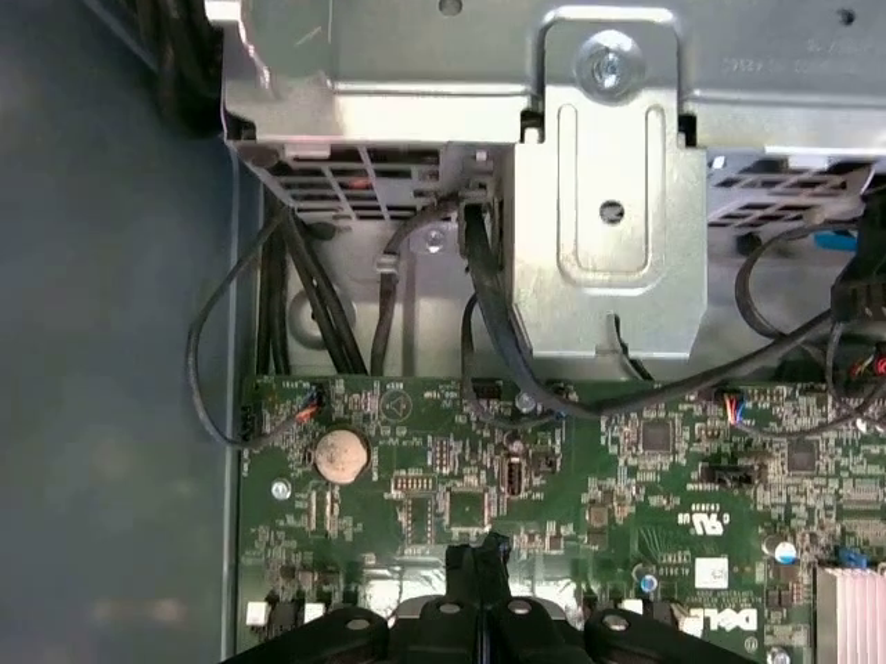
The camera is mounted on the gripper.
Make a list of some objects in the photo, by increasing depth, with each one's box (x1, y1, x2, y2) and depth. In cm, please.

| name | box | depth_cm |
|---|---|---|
| metal screw | [602, 614, 629, 632] | 10.5 |
| metal screw | [508, 600, 532, 616] | 10.9 |
| metal screw | [599, 201, 624, 225] | 13.7 |
| silver metal bracket | [505, 6, 706, 357] | 13.7 |
| black cable | [465, 206, 831, 418] | 14.5 |
| black cable | [370, 194, 460, 375] | 18.5 |
| black cable | [734, 221, 857, 365] | 20.4 |
| cylindrical capacitor | [314, 427, 370, 486] | 20.8 |
| black cable | [461, 295, 557, 430] | 21.1 |
| metal screw | [271, 479, 292, 501] | 21.2 |
| metal screw | [515, 391, 537, 414] | 21.4 |
| green circuit board | [237, 376, 886, 664] | 21.5 |
| black cable | [282, 209, 367, 375] | 22.0 |
| black cable | [275, 209, 353, 374] | 22.1 |
| metal screw | [425, 228, 446, 253] | 22.8 |

